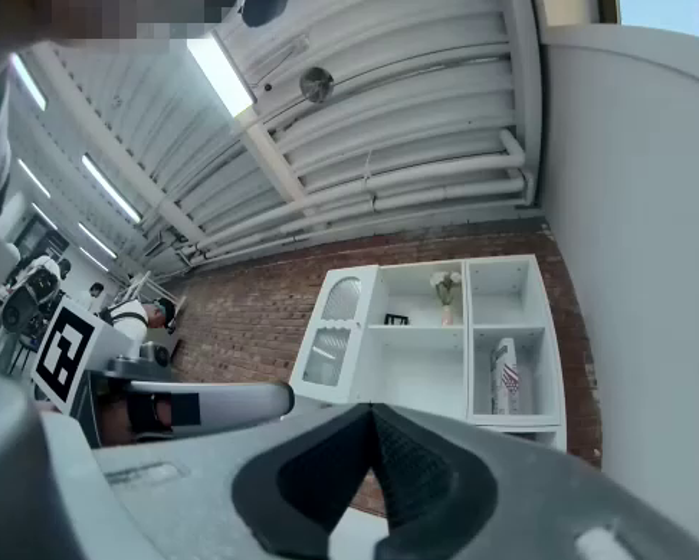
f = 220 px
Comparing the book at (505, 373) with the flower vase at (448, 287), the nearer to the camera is the book.
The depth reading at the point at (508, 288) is 0.93 metres.
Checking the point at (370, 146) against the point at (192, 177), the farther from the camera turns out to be the point at (192, 177).
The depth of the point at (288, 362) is 1.45 metres.
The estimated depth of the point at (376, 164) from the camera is 1.79 metres.
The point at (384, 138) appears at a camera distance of 1.60 metres.
